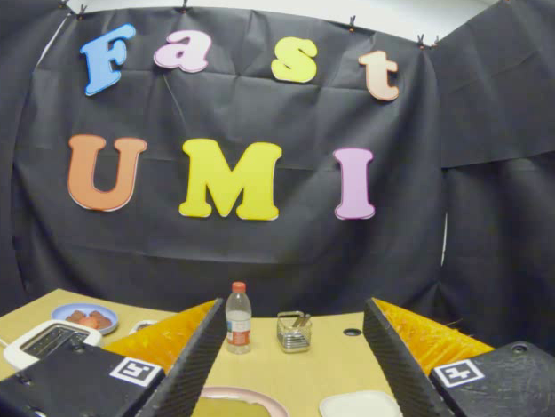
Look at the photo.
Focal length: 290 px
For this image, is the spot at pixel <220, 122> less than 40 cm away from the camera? no
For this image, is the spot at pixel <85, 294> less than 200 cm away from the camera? yes
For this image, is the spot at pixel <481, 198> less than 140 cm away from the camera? yes
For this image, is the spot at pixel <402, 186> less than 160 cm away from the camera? yes
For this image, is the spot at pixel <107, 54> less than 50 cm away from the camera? no
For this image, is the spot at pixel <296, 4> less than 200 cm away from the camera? yes
